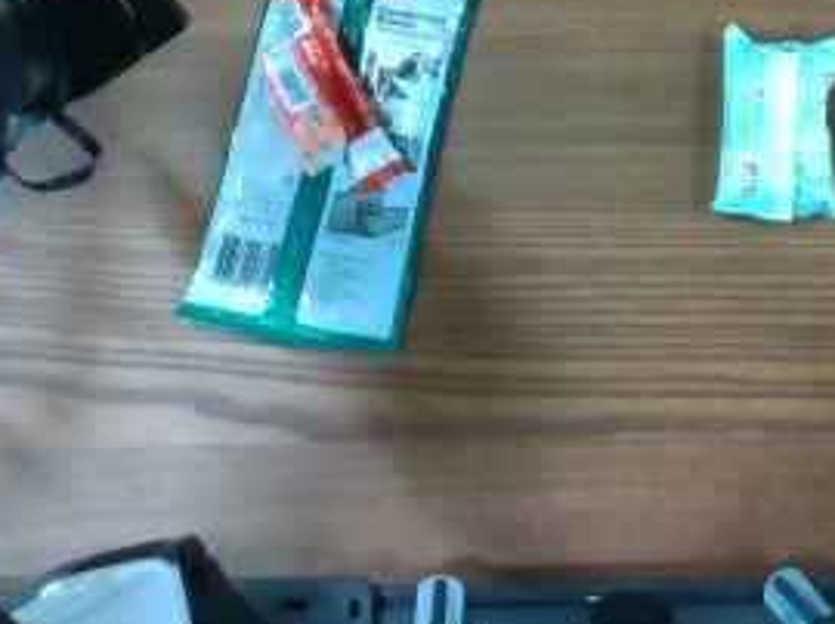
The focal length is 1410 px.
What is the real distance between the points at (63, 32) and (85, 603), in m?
0.269
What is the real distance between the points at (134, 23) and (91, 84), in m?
0.038
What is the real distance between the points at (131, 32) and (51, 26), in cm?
4.4
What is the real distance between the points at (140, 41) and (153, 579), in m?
0.261
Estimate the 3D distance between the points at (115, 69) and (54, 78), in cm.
4.7
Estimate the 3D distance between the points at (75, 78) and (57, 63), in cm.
3.7
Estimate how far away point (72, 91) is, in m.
0.716
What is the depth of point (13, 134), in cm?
71.8
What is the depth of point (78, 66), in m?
0.708
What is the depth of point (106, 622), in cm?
59.9
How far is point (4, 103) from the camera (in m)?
0.561
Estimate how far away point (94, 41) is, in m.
0.713
